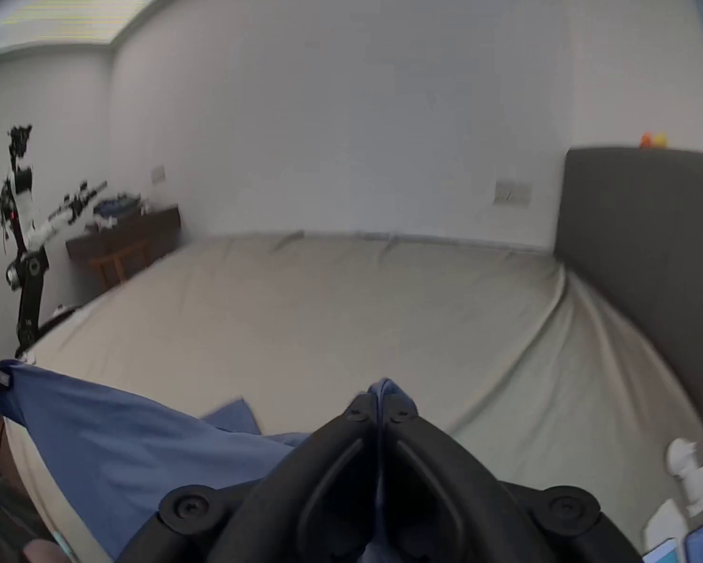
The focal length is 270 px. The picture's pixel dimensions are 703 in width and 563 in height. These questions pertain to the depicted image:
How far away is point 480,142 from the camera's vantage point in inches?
38.81

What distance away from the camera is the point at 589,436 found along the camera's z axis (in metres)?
0.267

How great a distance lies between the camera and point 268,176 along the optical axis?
4.389 ft

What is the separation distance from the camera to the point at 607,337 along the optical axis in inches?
18.44

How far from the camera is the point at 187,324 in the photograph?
0.683m

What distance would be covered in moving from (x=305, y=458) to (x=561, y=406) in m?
0.495

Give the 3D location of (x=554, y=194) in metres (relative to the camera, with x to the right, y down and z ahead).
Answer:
(0.912, -0.408, 0.956)

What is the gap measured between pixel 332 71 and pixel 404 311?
114.9 centimetres

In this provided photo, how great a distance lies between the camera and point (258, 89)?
1.155 meters

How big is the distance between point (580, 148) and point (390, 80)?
87.6 centimetres

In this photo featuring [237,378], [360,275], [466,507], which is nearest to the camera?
[466,507]

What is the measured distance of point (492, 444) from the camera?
31.3cm

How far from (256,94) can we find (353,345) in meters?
1.378

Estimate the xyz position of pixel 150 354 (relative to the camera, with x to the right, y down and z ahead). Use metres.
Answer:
(-0.514, 0.178, 0.552)

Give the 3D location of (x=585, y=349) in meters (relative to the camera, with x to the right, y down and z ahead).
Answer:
(0.540, 0.159, 0.454)

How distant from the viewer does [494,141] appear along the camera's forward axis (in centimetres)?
96.2

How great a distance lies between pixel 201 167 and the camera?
1439 mm

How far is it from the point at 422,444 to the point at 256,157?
1.535 meters

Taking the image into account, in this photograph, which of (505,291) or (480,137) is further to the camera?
(480,137)

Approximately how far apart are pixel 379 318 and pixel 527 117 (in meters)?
1.081

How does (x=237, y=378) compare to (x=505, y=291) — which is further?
(x=505, y=291)

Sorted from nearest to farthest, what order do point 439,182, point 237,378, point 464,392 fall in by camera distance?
1. point 464,392
2. point 237,378
3. point 439,182
